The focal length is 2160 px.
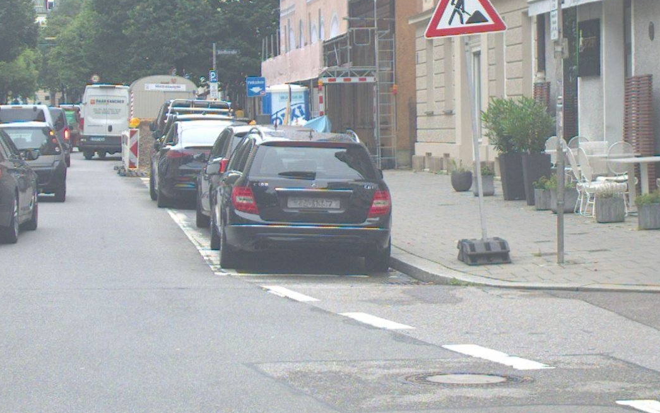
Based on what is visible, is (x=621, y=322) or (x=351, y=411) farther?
(x=621, y=322)

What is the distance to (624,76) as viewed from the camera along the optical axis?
3450cm

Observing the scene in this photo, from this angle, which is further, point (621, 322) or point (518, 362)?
point (621, 322)

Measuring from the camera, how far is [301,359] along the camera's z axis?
1375 centimetres

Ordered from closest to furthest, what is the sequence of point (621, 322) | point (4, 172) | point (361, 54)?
point (621, 322)
point (4, 172)
point (361, 54)

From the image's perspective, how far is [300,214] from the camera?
21612 mm

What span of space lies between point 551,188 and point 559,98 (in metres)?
6.39

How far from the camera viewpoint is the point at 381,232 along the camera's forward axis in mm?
21625

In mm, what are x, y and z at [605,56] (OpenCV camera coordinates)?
(4509, -2441, 35679)

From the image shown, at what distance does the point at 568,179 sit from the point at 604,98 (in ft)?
17.2

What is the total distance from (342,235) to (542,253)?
2.07 metres

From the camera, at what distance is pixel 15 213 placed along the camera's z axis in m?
24.7

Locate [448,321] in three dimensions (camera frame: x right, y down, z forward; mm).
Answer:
(899, 865, 16568)

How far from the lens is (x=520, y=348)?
47.1 ft

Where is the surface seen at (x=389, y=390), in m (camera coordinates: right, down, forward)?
(0.33, 1.03, 12.25)

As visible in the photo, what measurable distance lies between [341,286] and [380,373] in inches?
291

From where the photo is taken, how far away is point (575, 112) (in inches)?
1505

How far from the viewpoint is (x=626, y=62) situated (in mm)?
34528

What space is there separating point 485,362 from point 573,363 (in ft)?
1.78

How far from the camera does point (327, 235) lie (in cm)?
2154

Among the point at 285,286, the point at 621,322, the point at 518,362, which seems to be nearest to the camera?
the point at 518,362

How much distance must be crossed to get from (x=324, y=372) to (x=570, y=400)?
73.6 inches

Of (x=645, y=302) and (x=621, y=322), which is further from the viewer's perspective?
(x=645, y=302)
